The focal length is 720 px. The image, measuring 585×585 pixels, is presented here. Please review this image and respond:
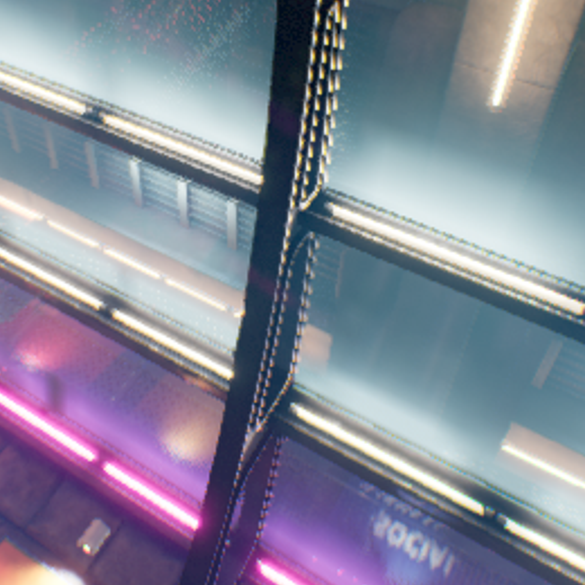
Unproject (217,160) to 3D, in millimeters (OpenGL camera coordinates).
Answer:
(-729, 1268, -6663)

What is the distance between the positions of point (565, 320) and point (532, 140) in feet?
20.6

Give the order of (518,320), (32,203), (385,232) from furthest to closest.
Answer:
(32,203)
(518,320)
(385,232)

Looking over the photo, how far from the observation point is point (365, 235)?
6.19 metres

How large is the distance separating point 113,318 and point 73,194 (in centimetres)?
1484

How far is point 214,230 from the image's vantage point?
72.1 ft

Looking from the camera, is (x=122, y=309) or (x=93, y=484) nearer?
(x=122, y=309)

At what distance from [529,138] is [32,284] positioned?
7.67 meters

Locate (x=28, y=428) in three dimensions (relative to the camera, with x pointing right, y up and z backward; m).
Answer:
(-4.14, -2.04, -11.26)

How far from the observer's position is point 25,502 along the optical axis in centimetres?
1164

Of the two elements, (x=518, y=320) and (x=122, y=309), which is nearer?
(x=122, y=309)

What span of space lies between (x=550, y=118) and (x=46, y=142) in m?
16.7

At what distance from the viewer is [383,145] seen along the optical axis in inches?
542

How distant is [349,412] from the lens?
2055 centimetres

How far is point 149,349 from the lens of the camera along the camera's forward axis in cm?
875

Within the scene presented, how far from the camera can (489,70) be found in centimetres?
1075

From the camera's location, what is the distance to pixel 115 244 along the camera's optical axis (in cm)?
2229

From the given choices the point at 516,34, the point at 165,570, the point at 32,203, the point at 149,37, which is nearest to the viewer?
the point at 516,34

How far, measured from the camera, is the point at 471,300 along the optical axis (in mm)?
14385

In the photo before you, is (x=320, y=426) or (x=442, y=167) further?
(x=442, y=167)

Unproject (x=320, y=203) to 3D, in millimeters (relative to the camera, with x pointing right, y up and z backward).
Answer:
(230, 836, -6515)

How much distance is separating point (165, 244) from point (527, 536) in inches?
613

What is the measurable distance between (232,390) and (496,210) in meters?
7.00
